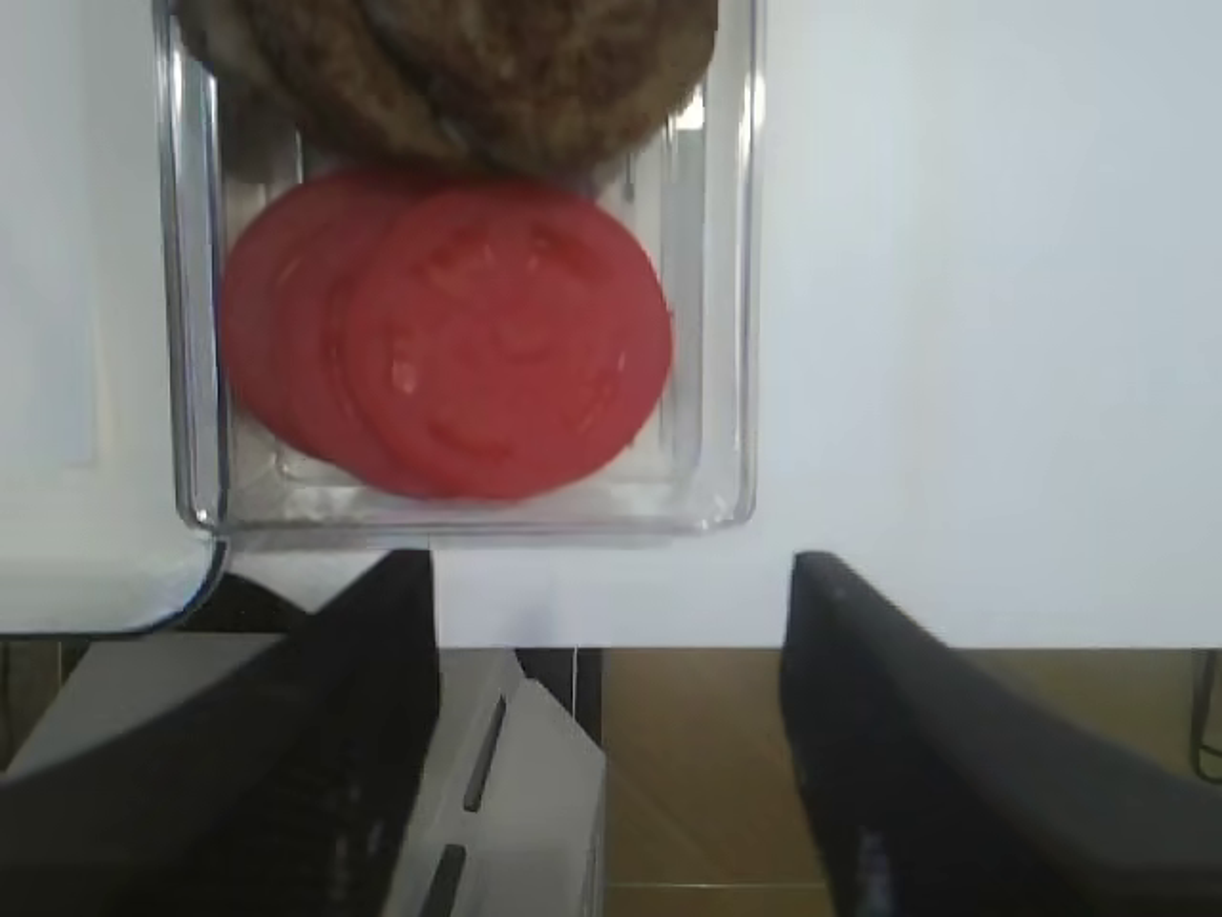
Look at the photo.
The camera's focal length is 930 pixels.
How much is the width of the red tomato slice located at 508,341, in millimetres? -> About 78 mm.
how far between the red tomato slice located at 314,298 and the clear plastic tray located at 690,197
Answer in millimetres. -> About 102 mm.
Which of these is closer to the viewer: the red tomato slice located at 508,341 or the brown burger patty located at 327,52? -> The brown burger patty.
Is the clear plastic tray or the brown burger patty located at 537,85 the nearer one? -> The brown burger patty.
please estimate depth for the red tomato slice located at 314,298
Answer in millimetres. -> About 222 mm.
